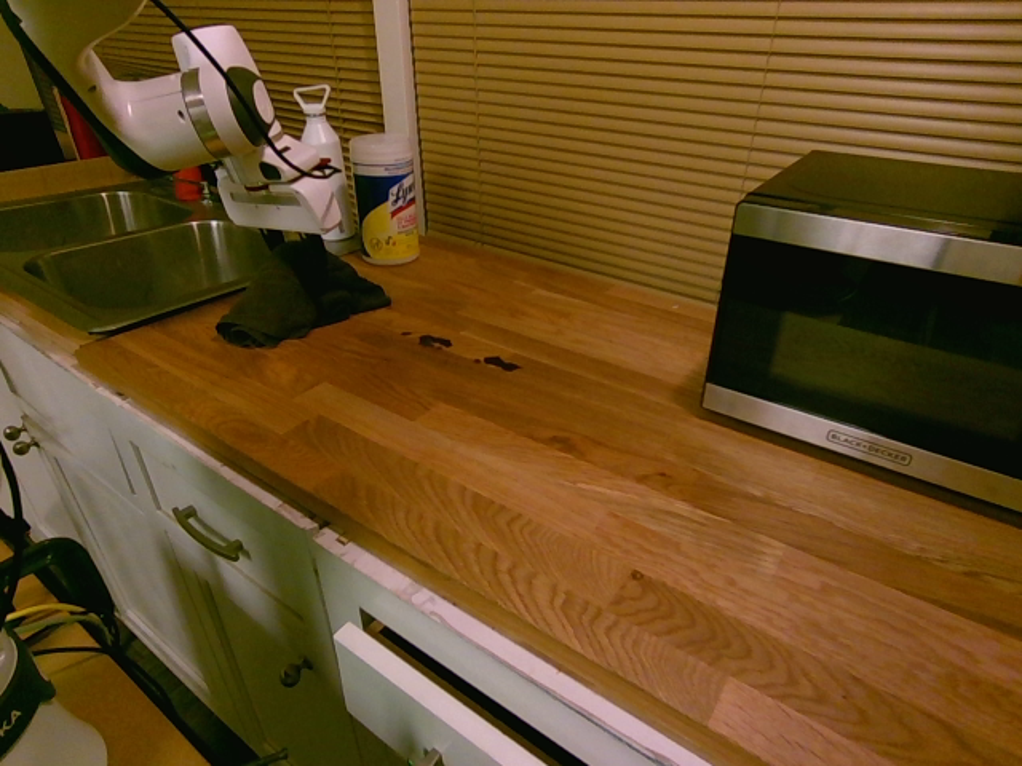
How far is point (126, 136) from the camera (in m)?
0.670
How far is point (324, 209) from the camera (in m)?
0.823
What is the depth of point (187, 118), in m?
0.676
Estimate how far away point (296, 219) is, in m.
0.847
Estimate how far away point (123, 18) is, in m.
0.515
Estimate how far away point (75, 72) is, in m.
0.574
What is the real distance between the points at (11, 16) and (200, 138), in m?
0.190
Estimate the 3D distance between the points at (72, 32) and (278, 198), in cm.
33.1
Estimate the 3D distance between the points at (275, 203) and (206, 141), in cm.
15.9
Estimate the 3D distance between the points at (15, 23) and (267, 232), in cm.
40.5
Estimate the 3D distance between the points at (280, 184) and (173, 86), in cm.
15.9
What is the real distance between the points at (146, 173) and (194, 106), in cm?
10.1
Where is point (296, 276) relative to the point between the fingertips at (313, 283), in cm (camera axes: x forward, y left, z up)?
1.2, 3.1, 1.2
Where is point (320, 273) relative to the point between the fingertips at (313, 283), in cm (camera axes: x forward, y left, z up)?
-4.4, -2.3, 0.7
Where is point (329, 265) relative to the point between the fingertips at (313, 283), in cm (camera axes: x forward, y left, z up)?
-3.8, -3.5, 2.0
